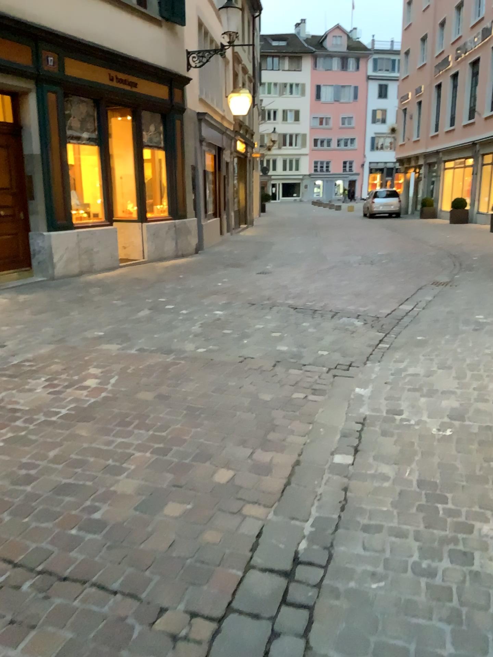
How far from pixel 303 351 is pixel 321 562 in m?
2.67

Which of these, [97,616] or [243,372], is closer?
[97,616]

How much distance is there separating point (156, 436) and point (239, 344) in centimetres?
186

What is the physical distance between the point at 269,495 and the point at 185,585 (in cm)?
64

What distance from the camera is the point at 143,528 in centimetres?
210

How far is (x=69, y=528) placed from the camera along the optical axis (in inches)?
82.4

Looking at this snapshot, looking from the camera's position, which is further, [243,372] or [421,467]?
[243,372]

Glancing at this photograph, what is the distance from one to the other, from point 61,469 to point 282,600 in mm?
1264

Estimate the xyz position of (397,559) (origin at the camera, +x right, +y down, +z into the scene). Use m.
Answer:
(0.54, 0.84, 1.94)

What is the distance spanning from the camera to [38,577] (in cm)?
182

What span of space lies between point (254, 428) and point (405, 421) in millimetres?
882

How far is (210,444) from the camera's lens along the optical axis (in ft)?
9.28

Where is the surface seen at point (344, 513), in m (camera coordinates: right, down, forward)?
(0.40, 0.78, 2.23)

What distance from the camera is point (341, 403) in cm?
344

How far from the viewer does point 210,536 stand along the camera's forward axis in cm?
207

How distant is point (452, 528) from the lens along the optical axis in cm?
211

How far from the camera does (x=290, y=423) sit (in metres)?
3.11

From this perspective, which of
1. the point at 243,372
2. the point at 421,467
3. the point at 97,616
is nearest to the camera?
the point at 97,616

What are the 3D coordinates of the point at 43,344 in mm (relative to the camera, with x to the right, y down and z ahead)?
(-1724, 193, 4676)

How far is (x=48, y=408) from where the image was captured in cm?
328

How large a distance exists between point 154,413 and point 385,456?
1329 mm

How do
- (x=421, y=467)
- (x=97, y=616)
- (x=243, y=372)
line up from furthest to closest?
(x=243, y=372)
(x=421, y=467)
(x=97, y=616)
